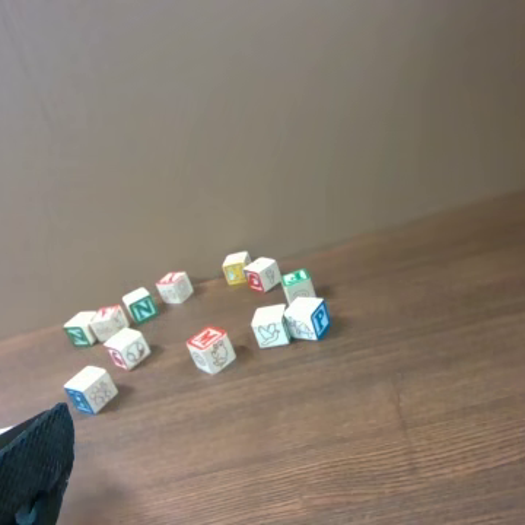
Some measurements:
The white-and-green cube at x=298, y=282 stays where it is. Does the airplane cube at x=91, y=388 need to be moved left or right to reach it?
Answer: right
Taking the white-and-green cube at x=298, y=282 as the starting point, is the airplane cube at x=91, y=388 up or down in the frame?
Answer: down
